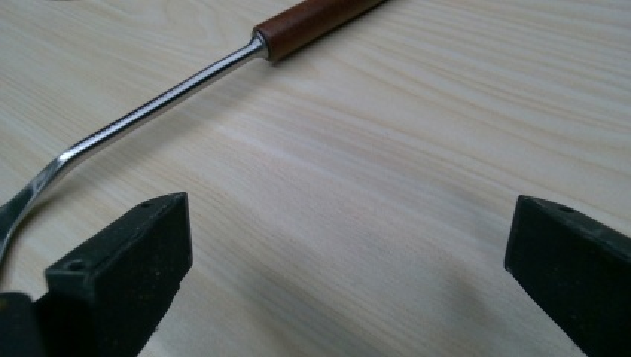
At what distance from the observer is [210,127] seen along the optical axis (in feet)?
0.491

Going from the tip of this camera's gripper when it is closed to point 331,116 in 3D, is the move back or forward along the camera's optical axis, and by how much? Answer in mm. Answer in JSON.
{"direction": "forward", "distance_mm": 36}

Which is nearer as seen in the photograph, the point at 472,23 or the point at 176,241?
the point at 176,241

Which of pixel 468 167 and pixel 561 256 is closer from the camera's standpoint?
pixel 561 256

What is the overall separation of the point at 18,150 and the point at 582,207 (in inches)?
9.42

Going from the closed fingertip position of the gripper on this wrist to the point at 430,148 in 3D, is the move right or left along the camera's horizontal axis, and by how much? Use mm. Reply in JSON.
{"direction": "right", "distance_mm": 40}

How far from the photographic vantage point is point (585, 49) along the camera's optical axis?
15.7cm

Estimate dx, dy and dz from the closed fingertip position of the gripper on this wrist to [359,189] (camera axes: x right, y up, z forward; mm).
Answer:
(9, 2, 17)

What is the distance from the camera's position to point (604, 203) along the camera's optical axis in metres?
0.118

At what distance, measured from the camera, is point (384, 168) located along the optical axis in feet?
0.435

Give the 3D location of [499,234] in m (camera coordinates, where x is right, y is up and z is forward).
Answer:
(0.066, -0.020, 0.116)

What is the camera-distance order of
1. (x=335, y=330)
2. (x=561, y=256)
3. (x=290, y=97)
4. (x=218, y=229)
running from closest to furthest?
(x=561, y=256) → (x=335, y=330) → (x=218, y=229) → (x=290, y=97)

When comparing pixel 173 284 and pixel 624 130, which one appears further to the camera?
pixel 624 130

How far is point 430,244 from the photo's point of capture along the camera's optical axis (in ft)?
0.380

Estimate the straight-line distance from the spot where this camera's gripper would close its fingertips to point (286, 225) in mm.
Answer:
25

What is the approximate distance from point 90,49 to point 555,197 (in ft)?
0.791

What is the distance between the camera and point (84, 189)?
13.7 cm

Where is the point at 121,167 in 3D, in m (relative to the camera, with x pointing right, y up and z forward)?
(-0.085, 0.005, 0.141)

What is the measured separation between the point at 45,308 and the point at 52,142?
0.133m

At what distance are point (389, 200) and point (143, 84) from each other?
0.448 feet

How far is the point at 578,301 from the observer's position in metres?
0.066

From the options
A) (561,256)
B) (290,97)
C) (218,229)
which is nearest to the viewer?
(561,256)

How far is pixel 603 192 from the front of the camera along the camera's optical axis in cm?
12.0

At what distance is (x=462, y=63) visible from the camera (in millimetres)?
159

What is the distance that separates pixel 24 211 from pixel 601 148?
0.768ft

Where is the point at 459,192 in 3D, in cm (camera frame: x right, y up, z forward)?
(5.6, -0.6, 12.5)

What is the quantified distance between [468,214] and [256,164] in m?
0.086
